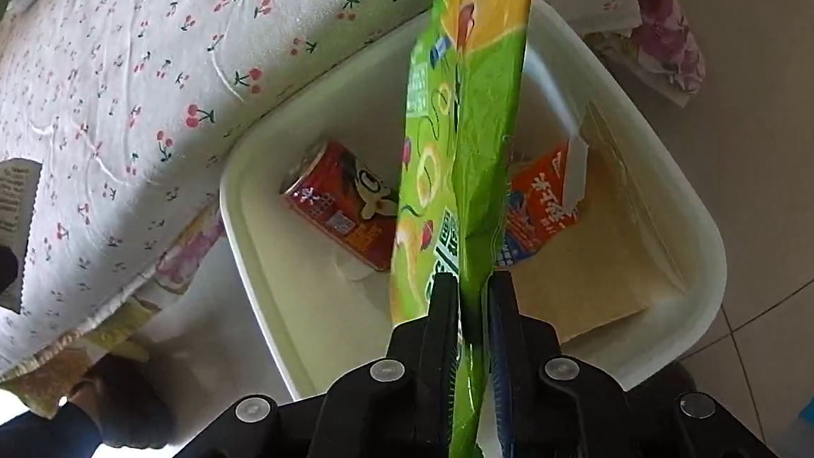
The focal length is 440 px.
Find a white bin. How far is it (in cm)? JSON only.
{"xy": [677, 193], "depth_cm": 19.0}
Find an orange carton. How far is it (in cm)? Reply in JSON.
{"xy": [542, 215], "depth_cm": 30.9}
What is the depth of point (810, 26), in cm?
45.8
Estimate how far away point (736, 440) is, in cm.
5.4
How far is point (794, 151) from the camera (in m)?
0.423
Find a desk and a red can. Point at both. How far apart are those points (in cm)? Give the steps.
Desk: at (200, 8), depth ≈ 21.8 cm
Red can: at (343, 200), depth ≈ 24.7 cm
Gap in the image plane ≈ 14.9 cm
Depth gap = 24.7 - 21.8 = 2.9 cm
Straight-line distance = √(gap in the image plane² + depth gap²) = √(14.9² + 2.9²) = 15.2 cm
